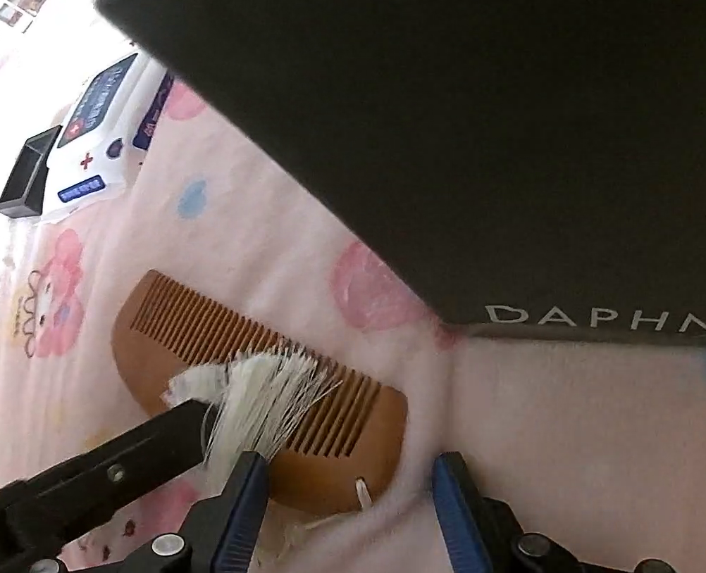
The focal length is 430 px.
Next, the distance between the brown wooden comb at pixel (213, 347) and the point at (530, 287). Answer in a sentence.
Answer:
In the real scene, the brown wooden comb at pixel (213, 347) and the point at (530, 287) are separated by 3.9 inches, point to point.
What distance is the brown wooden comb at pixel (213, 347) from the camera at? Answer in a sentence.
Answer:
The brown wooden comb at pixel (213, 347) has a depth from the camera of 5.3 inches.
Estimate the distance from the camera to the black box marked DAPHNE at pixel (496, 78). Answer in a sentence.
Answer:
Judging by eye, the black box marked DAPHNE at pixel (496, 78) is 1.5 inches from the camera.
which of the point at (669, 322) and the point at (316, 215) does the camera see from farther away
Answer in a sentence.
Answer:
Out of the point at (669, 322) and the point at (316, 215), the one further from the camera is the point at (316, 215).
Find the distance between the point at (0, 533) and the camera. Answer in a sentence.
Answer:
Along the camera's viewing axis, the point at (0, 533) is 2.4 inches out.
